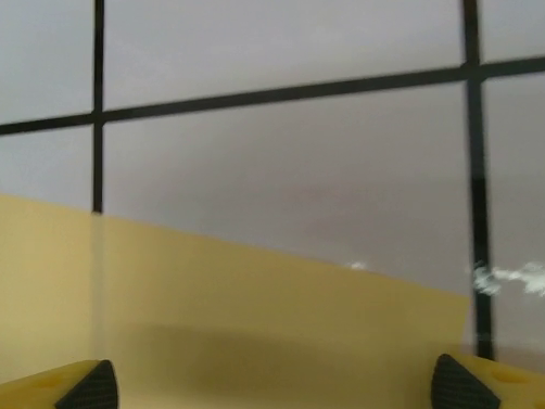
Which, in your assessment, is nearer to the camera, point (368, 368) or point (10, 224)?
point (368, 368)

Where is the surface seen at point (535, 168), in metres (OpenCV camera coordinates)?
(0.056, -0.008, 0.092)

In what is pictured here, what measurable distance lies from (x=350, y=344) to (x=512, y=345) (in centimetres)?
3.5

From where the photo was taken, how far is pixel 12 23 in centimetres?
13.7

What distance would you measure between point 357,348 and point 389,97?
60 mm

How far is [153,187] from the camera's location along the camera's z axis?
0.387 feet

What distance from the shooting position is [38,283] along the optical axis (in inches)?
4.97

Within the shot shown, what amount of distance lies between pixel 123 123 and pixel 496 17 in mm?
97

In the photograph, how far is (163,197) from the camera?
117 millimetres

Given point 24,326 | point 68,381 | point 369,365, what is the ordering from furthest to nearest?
point 24,326
point 369,365
point 68,381

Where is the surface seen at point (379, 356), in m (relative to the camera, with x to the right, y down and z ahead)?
(0.025, 0.035, 0.098)

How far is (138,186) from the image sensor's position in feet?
0.391

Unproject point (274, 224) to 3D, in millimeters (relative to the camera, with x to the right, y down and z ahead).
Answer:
(0, 5, 107)

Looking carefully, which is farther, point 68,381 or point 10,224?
point 10,224

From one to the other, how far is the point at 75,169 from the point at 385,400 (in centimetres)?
10.5

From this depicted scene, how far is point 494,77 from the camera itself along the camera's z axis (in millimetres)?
96

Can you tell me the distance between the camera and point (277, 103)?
0.110 m

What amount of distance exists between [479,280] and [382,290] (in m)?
0.021

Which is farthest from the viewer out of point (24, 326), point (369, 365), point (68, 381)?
point (24, 326)

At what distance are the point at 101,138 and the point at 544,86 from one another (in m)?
0.112

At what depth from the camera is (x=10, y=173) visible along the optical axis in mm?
133

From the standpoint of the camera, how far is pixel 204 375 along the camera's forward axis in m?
0.109
